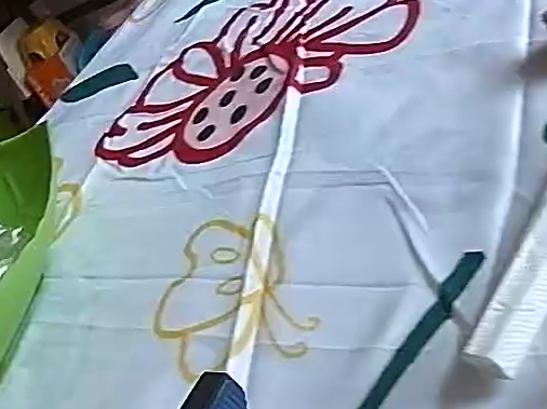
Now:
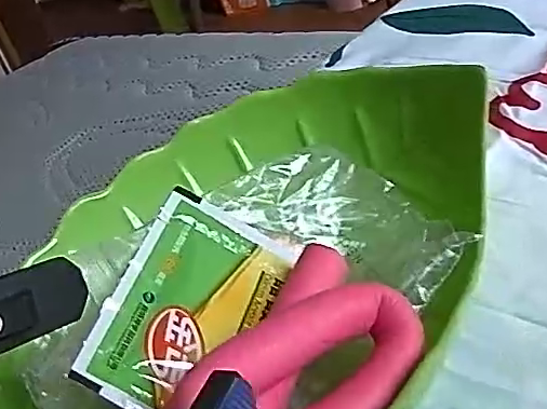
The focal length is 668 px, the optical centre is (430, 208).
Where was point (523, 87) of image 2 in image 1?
[119, 121]
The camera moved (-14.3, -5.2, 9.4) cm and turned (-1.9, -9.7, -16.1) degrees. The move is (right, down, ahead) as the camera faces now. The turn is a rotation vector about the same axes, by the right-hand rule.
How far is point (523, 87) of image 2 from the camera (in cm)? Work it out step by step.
Match in image 1: (119, 121)
Lens distortion: too large to triangulate
Estimated depth ≈ 30.3 cm
